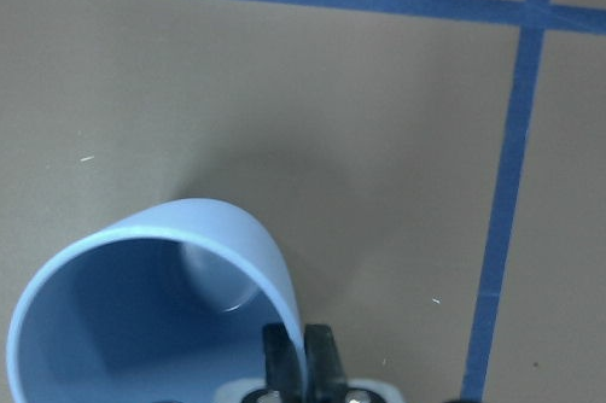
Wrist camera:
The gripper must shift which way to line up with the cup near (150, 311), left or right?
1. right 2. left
2. left

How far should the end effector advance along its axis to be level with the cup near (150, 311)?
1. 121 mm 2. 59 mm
2. 59 mm

